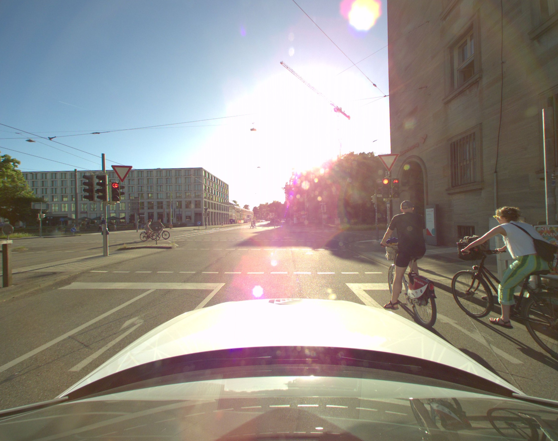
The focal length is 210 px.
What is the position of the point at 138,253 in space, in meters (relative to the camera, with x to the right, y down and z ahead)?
(-6.66, 1.58, 9.66)

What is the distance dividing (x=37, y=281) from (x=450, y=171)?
1460cm

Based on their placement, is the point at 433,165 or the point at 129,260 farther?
the point at 433,165

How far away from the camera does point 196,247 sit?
1241 cm

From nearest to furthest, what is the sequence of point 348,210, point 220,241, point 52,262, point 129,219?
1. point 52,262
2. point 220,241
3. point 348,210
4. point 129,219

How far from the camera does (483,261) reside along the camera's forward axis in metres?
3.15

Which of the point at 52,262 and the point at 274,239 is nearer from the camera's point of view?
the point at 52,262

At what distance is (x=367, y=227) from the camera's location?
2469cm

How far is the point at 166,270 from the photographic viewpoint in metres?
6.56

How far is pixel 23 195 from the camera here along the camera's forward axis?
38.0 metres

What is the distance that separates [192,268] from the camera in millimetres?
6819

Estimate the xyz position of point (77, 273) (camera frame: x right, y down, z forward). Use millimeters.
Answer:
(-6096, 1589, 6188)

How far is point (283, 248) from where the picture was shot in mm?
11754

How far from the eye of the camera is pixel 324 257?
29.1 ft

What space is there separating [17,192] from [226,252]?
5070 cm

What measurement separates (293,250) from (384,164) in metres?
5.75

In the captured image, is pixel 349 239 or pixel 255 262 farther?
pixel 349 239

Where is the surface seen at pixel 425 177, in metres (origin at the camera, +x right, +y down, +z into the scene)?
(7.46, -2.14, 10.94)

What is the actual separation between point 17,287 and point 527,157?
548 inches

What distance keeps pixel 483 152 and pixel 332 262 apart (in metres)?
6.92

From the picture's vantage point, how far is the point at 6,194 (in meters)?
35.7

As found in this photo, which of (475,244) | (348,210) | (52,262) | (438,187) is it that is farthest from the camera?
(348,210)

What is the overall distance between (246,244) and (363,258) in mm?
7828
